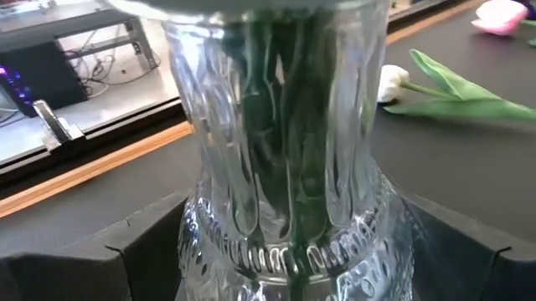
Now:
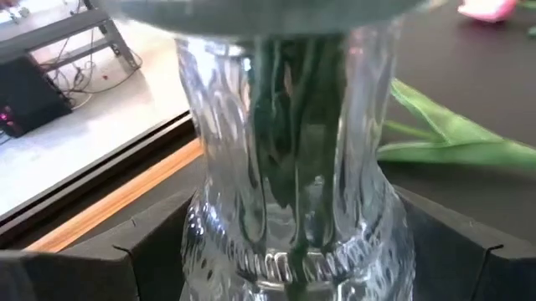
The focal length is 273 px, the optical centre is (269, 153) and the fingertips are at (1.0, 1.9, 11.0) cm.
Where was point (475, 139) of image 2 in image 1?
[483, 97]
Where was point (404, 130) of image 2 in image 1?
[426, 93]
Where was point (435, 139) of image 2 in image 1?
[450, 97]
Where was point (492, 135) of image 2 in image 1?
[497, 95]
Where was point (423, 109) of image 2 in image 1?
[443, 74]
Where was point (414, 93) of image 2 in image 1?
[436, 63]
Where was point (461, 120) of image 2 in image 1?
[472, 85]
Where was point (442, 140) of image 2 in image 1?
[457, 97]
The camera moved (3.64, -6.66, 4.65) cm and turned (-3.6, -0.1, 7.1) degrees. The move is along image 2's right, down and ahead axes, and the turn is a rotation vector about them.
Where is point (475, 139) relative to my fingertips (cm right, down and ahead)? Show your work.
In image 1: (483, 97)
Lens distortion: small
With the camera's turn undone = (483, 97) rotated by (3.6, 0.1, -7.1) degrees = (478, 52)
Shift in y = 52 - 139 = -87 px
Pixels from centre = 52 - 153 = -101 px
Depth = (focal length * move down - pixels from centre * move ahead) / shift = (273 * (-6.66) - (-101) * 4.65) / (-87) = (-1818.18 - (-469.65)) / (-87) = -1348.53 / (-87) = 15.5 cm
Right of the camera = (x - centre x) * depth / focal length = (475 - 269) * 15.5 / 273 = 11.7 cm
Down from the camera = (y - centre y) * depth / focal length = (139 - 153) * 15.5 / 273 = -0.8 cm
Offset = (right, down, depth) - fingertips = (11.7, -0.8, 15.5) - (1.0, 1.9, 11.0) = (10.7, -2.7, 4.5) cm
Between the fingers? no
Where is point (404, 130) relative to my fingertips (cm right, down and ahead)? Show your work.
In image 1: (426, 93)
Lens distortion: small
With the camera's turn undone = (426, 93) rotated by (3.6, 0.1, -7.1) degrees = (420, 55)
Shift in y = 55 - 130 = -75 px
Pixels from centre = 55 - 153 = -98 px
Depth = (focal length * move down - pixels from centre * move ahead) / shift = (273 * (-6.66) - (-98) * 4.65) / (-75) = (-1818.18 - (-455.7)) / (-75) = -1362.48 / (-75) = 18.2 cm
Right of the camera = (x - centre x) * depth / focal length = (404 - 269) * 18.2 / 273 = 9.0 cm
Down from the camera = (y - centre y) * depth / focal length = (130 - 153) * 18.2 / 273 = -1.5 cm
Offset = (right, down, depth) - fingertips = (9.0, -1.5, 18.2) - (1.0, 1.9, 11.0) = (8.0, -3.4, 7.2) cm
Between the fingers? no
